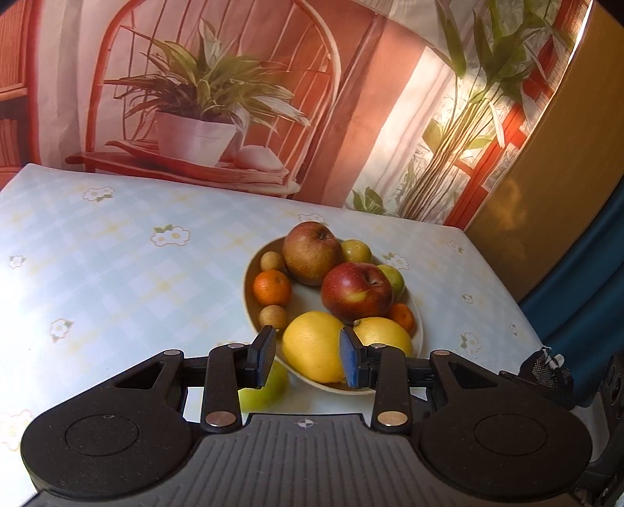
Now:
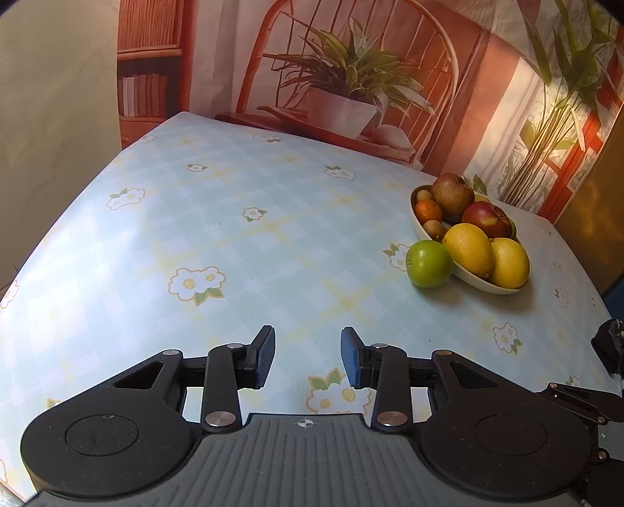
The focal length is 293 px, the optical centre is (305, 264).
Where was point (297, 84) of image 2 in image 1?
[142, 111]
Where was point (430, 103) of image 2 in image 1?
[303, 113]
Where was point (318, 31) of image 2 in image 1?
[163, 43]
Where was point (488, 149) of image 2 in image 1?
[382, 158]
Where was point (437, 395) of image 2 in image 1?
on the gripper
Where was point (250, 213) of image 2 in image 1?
[57, 329]
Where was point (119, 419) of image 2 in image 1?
on the gripper
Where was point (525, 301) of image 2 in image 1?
hidden
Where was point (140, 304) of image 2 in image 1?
out of view
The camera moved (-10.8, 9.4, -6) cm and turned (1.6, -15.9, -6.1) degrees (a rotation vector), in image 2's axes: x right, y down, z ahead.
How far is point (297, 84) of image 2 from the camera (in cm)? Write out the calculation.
In image 1: (142, 111)
Lens distortion: too large to triangulate
Depth by eye ≈ 49.5 cm
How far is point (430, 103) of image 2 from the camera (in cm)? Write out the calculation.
In image 1: (303, 113)
Lens distortion: too large to triangulate
Depth by eye ≈ 48.6 cm
